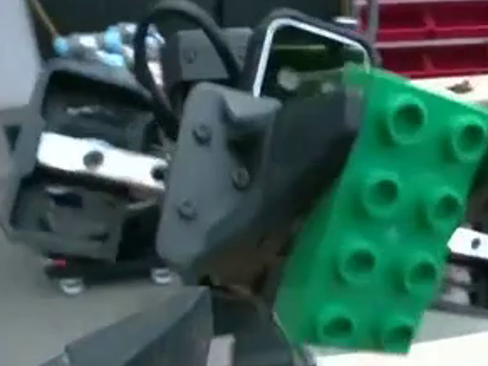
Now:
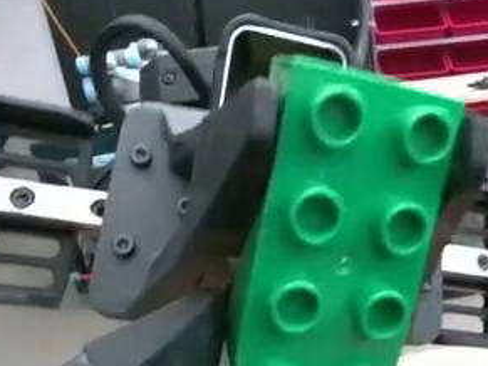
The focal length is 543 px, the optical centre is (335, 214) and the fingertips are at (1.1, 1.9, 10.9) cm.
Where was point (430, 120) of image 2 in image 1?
[472, 127]
